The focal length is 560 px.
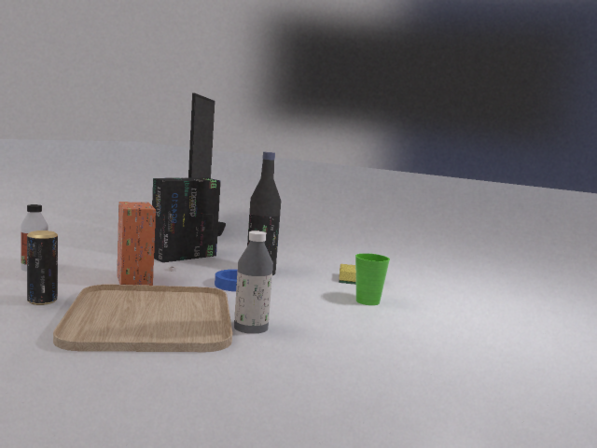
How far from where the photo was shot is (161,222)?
1.41 metres

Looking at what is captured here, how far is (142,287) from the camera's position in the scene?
3.846ft

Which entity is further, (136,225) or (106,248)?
(106,248)

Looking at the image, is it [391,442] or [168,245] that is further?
[168,245]

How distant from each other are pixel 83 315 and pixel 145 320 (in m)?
0.11

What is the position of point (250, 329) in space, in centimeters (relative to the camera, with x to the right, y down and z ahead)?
(-8.5, 18.8, 99.4)

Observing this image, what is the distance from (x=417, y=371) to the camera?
89.2 centimetres

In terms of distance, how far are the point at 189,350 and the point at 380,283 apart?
47.2cm

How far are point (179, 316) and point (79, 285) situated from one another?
0.29m

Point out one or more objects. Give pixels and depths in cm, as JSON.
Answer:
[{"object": "bottle", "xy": [254, 287], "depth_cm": 98.0}, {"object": "cup", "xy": [370, 277], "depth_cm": 119.5}, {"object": "box", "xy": [135, 243], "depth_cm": 118.4}, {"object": "tray", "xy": [145, 319], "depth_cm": 101.3}]

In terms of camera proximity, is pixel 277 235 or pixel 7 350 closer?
pixel 7 350

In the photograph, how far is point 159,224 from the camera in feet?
4.66

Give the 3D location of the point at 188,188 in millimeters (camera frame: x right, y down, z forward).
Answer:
(-282, -92, 1436)

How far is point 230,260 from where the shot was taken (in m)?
1.50

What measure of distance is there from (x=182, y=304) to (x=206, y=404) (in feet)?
1.30

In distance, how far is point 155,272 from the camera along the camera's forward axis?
4.377 ft

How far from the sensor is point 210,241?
4.968 feet

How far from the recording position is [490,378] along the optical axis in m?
0.89
